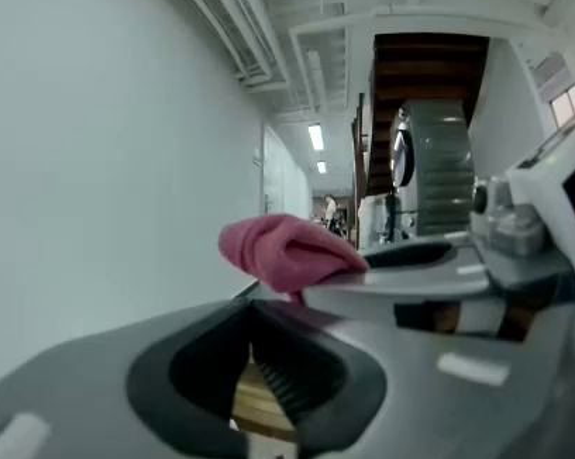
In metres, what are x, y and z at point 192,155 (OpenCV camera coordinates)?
(-0.619, -0.481, 1.243)

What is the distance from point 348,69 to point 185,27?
5.988 ft

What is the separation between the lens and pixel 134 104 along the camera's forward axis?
29.31 inches

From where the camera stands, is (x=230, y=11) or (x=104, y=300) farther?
(x=230, y=11)

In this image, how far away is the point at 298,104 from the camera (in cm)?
283.8

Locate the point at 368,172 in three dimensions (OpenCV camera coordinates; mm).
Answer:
(1221, -813, 3074)

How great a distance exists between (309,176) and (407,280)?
4.377m

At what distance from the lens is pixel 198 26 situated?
1107mm

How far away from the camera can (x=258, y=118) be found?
2470 mm

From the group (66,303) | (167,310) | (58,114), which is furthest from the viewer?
(167,310)

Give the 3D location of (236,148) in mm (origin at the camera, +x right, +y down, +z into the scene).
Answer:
(-479, -774, 1887)

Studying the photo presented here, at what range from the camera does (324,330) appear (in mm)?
81

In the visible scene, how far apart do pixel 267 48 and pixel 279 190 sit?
7.088 ft

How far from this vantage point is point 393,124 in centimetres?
185.9

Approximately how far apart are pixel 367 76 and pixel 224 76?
1.703 metres

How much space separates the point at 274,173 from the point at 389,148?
5.468 feet

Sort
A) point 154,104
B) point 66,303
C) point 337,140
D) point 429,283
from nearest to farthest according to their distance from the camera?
1. point 429,283
2. point 66,303
3. point 154,104
4. point 337,140

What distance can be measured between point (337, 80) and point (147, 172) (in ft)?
8.772

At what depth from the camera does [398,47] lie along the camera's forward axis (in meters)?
1.563

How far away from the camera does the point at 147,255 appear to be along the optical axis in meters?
0.927

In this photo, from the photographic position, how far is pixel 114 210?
72.7cm

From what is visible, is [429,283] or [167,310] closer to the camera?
[429,283]

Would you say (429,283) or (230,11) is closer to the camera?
(429,283)
